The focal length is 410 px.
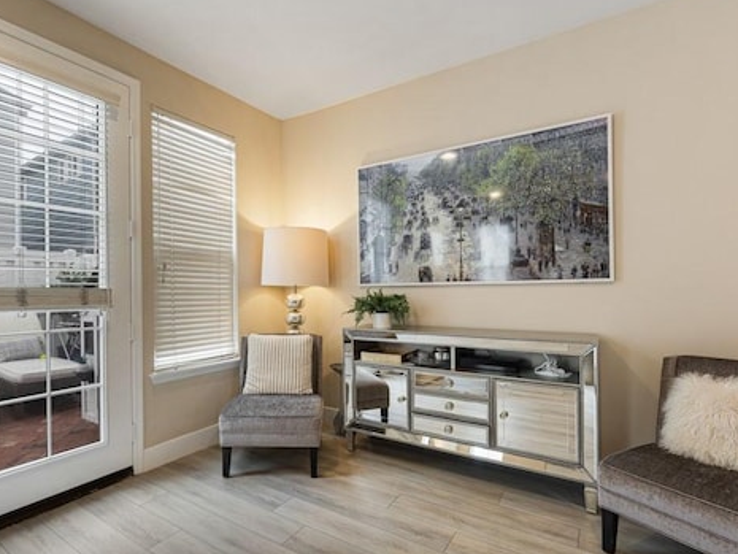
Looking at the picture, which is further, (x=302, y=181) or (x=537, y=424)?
(x=302, y=181)

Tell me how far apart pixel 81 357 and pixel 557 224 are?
2807mm

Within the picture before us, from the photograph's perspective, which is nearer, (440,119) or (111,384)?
(111,384)

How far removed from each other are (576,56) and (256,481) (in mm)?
3061

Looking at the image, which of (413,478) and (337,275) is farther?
(337,275)

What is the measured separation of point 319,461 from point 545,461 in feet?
4.30

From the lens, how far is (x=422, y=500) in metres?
2.14

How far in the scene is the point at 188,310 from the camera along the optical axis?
2.69 m

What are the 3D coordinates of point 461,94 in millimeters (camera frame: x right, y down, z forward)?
(583, -1199, 2854)

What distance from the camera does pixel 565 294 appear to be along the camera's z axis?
8.30 feet

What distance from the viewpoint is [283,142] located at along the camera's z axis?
3.56m

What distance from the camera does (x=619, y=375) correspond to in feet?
7.89

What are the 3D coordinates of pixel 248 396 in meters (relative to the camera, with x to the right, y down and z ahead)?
(-0.80, 0.78, 2.57)

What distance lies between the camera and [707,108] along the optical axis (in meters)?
2.26

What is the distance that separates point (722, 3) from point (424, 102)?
59.2 inches

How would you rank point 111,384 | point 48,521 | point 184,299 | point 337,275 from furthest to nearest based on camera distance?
point 337,275 > point 184,299 > point 111,384 > point 48,521

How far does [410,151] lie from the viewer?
3011 millimetres

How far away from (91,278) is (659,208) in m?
3.07

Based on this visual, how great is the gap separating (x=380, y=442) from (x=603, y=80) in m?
2.61

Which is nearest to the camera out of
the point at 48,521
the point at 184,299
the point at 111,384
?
the point at 48,521

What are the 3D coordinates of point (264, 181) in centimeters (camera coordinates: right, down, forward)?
(-89, -79, 337)

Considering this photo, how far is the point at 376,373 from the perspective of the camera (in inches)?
105

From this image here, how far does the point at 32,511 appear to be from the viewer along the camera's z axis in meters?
1.79
